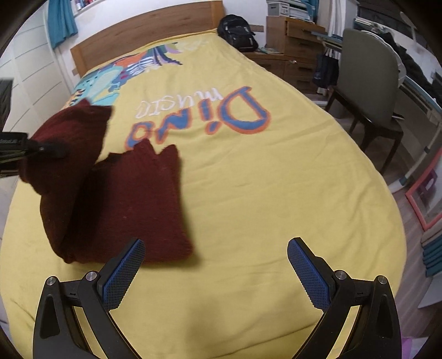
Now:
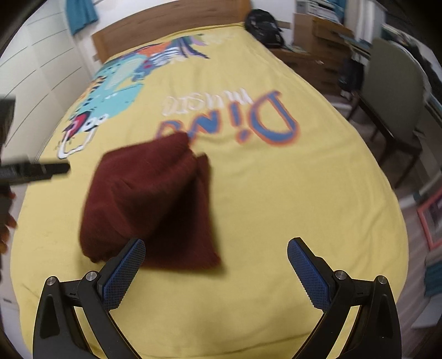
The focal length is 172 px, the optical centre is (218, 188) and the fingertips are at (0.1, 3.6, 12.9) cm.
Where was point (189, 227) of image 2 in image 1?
[159, 218]
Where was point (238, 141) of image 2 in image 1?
[208, 133]
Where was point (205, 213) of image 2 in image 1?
[176, 204]
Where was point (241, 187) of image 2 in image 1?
[212, 175]
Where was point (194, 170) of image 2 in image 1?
[162, 163]
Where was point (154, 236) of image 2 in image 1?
[124, 231]
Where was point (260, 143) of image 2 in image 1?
[231, 132]
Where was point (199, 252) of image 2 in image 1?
[171, 245]
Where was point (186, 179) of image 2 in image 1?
[154, 173]
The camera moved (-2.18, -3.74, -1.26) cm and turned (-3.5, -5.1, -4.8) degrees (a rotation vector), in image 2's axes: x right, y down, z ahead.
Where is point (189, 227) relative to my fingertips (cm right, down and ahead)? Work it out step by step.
Match in image 1: (159, 218)
Lens distortion: small
Without the rotation = (159, 218) rotated by (3.5, 5.1, 4.8) degrees = (174, 202)
Shift in y = 202 - 227 = -25 px
Pixels from centre = 202 - 188 = 14 px
Depth = (focal length * move down - pixels from centre * move ahead) / shift = (172 * (-3.74) - 14 * (-1.26)) / (-25) = (-643.28 - (-17.64)) / (-25) = -625.64 / (-25) = 25.0 cm
Right of the camera ~ -4.3 cm
Down from the camera ~ 5.8 cm
Offset = (right, down, depth) - fingertips = (-4.3, 5.8, 25.0) - (0.1, 3.6, 12.9) = (-4.4, 2.2, 12.1) cm
Is that point where the fingertips would close? no
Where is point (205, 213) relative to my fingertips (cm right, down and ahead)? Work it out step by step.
Match in image 1: (176, 204)
Lens distortion: small
Without the rotation = (176, 204) rotated by (3.5, 5.1, 4.8) degrees = (191, 190)
Shift in y = 190 - 213 = -23 px
Pixels from centre = 190 - 188 = 2 px
Depth = (focal length * move down - pixels from centre * move ahead) / shift = (172 * (-3.74) - 2 * (-1.26)) / (-23) = (-643.28 - (-2.52)) / (-23) = -640.76 / (-23) = 27.9 cm
Right of the camera = (x - centre x) * depth / focal length = (205 - 218) * 27.9 / 172 = -2.1 cm
Down from the camera = (y - centre y) * depth / focal length = (213 - 188) * 27.9 / 172 = 4.1 cm
Offset = (right, down, depth) - fingertips = (-2.1, 4.1, 27.9) - (0.1, 3.6, 12.9) = (-2.2, 0.5, 15.0) cm
Is that point where the fingertips would close? no
